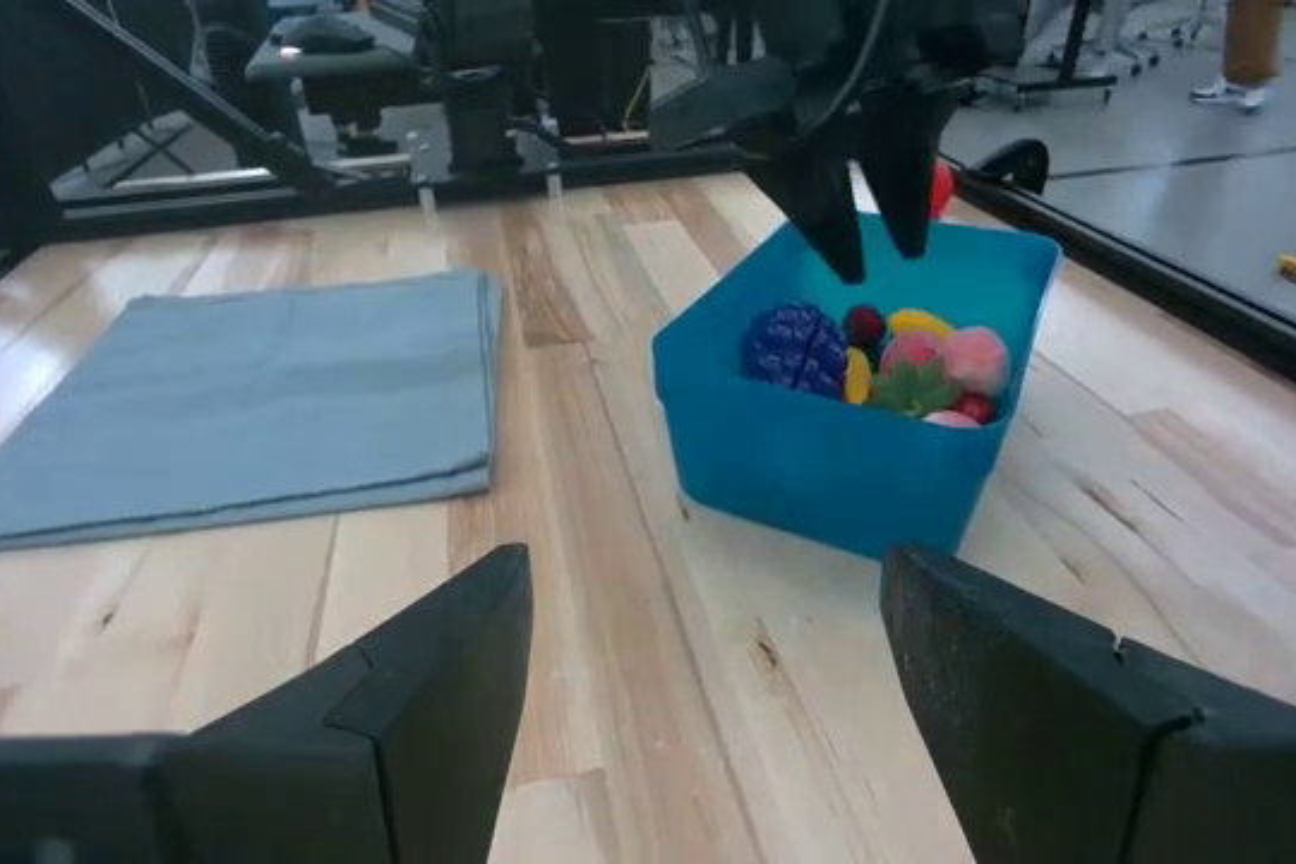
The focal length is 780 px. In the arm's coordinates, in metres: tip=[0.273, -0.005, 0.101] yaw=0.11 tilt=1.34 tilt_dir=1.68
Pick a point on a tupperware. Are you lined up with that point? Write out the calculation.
Tupperware: pixel (824, 469)
Going straight down, the gripper lands: below the image
Error right in the image ≈ 0.055 m
Error up in the image ≈ 0.138 m
Image right, in the arm's axes = (cos(yaw), sin(yaw)) = (cos(0.11), sin(0.11)) = (0.994, 0.110)
Image up, in the arm's axes = (-sin(yaw), cos(yaw)) = (-0.110, 0.994)
Move = error right × image right + error up × image up = 0.055 × (0.994, 0.110) + 0.138 × (-0.110, 0.994) = (0.039, 0.143) m
New position = tip + move = (0.273, -0.005) + (0.039, 0.143) = (0.312, 0.138) m
Distance to move = √(0.039² + 0.143²) = 0.148 m
Lined up (within 0.02 m)? 0.148 ≥ 0.02, so no
